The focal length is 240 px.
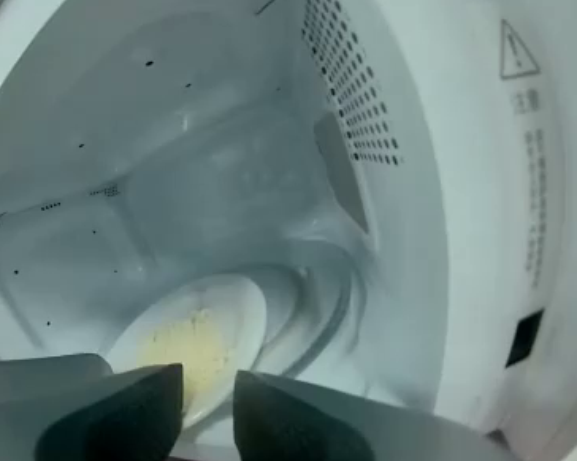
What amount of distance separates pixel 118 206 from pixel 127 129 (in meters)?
0.15

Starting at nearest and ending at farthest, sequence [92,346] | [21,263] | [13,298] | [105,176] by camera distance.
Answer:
[13,298] < [21,263] < [92,346] < [105,176]

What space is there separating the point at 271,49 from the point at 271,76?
0.06m

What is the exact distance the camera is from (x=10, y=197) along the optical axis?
11.1cm

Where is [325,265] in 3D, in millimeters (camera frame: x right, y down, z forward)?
(35, 32, 226)

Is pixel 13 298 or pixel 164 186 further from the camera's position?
pixel 164 186

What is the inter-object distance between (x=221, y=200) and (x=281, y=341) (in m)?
0.21

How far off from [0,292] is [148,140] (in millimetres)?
223

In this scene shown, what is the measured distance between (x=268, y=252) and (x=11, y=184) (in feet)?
0.91

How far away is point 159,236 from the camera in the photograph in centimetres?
32.3

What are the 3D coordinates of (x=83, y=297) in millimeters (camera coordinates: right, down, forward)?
(-237, 79, 205)

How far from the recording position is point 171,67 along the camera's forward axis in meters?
0.14

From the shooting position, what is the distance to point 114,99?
127 mm

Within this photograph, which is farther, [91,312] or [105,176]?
[105,176]

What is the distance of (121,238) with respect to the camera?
0.29 metres

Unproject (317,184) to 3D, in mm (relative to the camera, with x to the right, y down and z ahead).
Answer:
(36, -56, 300)

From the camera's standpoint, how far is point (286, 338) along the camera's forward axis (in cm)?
15.4

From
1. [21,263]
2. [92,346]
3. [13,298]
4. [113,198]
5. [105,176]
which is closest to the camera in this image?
[13,298]

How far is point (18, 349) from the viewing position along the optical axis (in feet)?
0.33

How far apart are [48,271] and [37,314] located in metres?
0.05

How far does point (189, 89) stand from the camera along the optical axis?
0.18 meters

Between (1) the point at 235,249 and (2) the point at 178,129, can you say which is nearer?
(2) the point at 178,129

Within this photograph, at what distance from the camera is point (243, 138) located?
282mm
